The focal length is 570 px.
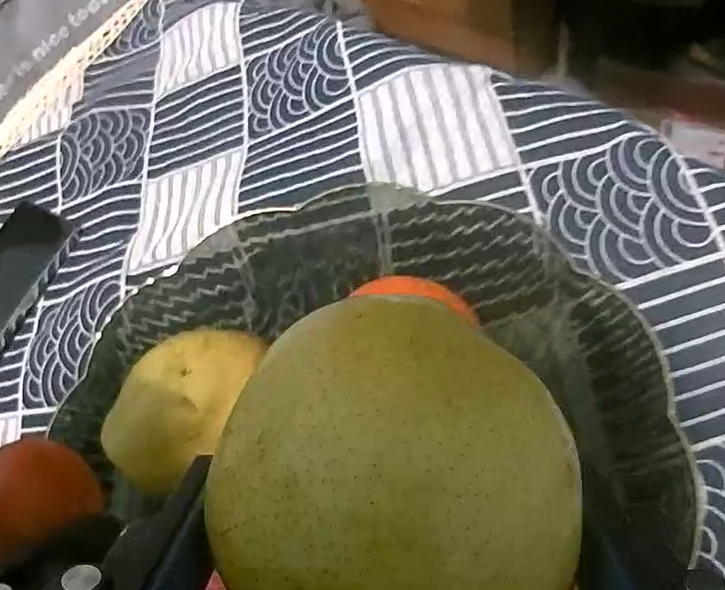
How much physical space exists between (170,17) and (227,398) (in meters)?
0.343

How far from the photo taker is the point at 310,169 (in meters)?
0.291

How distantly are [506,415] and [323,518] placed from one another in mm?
32

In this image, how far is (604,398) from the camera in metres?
0.195

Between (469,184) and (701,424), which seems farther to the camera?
(469,184)

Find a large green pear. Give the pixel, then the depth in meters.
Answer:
(393,511), 0.075 meters

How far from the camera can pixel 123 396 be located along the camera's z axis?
0.206m

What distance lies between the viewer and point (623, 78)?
23.34 inches

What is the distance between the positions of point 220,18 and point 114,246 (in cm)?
18.4

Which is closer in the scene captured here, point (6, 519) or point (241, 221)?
point (6, 519)

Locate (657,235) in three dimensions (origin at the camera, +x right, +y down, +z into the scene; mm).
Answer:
(123, -26, 216)

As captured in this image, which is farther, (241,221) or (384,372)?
(241,221)

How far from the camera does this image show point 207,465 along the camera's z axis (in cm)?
10.6

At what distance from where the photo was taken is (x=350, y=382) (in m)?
0.087

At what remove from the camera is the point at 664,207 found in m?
0.219

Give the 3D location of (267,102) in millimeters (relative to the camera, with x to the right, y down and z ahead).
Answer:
(-59, -117, 332)

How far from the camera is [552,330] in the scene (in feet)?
0.729

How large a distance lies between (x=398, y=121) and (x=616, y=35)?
0.480m
